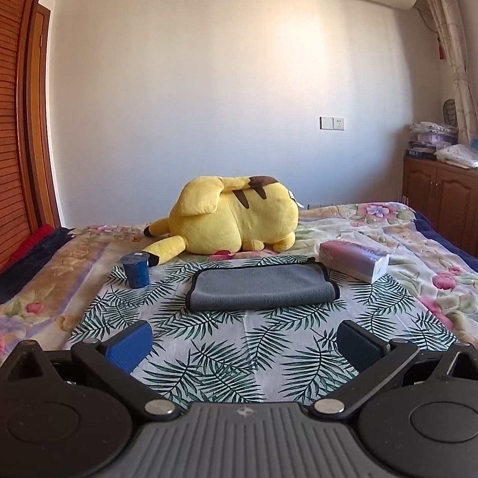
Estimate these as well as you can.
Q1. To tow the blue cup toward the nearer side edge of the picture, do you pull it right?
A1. no

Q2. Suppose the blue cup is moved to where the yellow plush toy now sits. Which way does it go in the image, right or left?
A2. right

